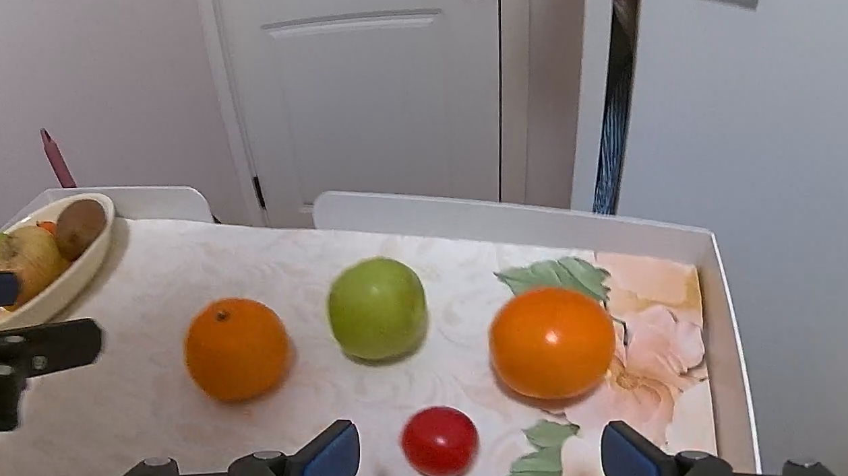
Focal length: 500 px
How wide should I open the fingers to get around the small red tomato at (440,442)? Use cm. 3.5
Planning a pinch grasp: is the green apple at (377,308) narrower than the 3 cm finger gap? No
Give the 3D distance separating the cream bowl at (83,274) and the floral cloth at (309,274). Use cm. 20.2
